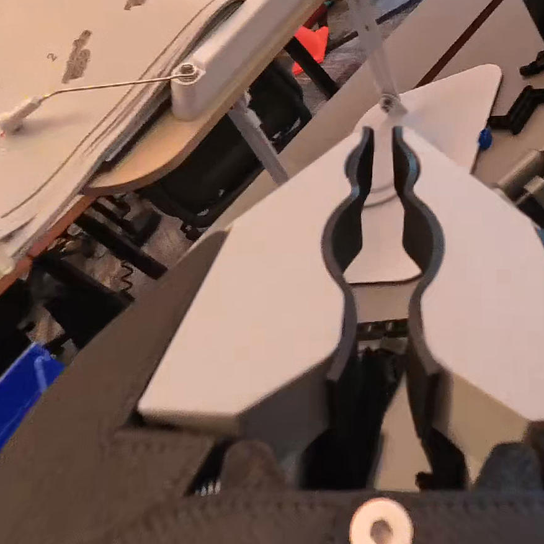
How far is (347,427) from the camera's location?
0.281 metres

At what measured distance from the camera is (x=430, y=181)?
4.03 inches

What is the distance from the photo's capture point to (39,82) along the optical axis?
10.98 inches

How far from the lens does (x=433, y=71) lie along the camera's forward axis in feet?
1.504

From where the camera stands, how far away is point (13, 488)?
0.070m
